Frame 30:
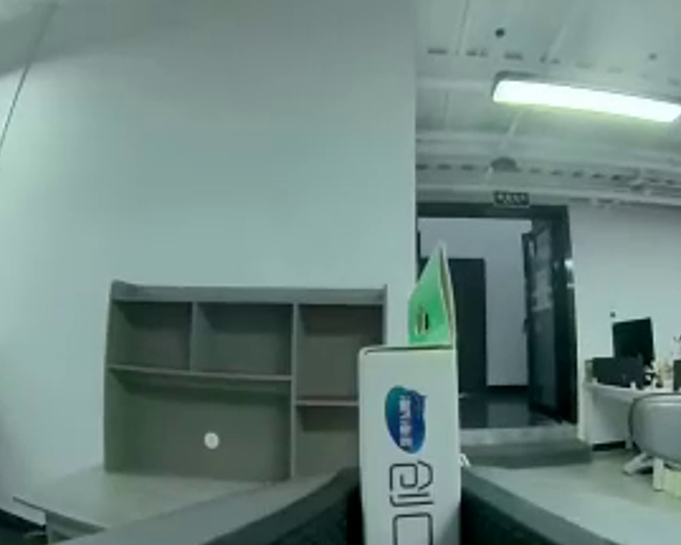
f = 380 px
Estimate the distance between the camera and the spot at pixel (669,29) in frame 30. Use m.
1.43 meters

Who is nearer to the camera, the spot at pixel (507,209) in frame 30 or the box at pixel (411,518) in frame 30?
the box at pixel (411,518) in frame 30

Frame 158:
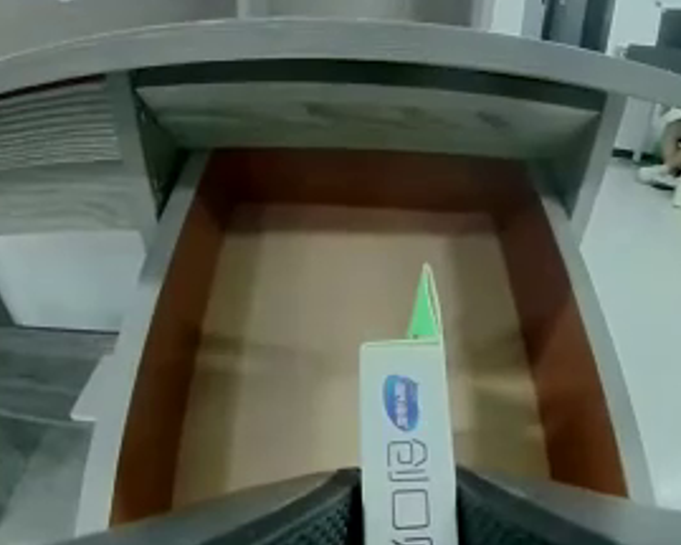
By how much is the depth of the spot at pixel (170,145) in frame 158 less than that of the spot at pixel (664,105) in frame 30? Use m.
1.33 meters

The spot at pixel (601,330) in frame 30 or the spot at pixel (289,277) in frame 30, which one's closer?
the spot at pixel (289,277) in frame 30

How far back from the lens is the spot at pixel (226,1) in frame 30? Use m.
1.40 meters

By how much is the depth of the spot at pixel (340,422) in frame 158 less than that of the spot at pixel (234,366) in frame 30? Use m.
0.96 meters

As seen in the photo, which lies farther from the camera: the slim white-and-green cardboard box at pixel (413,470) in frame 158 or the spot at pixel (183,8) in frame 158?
the spot at pixel (183,8) in frame 158

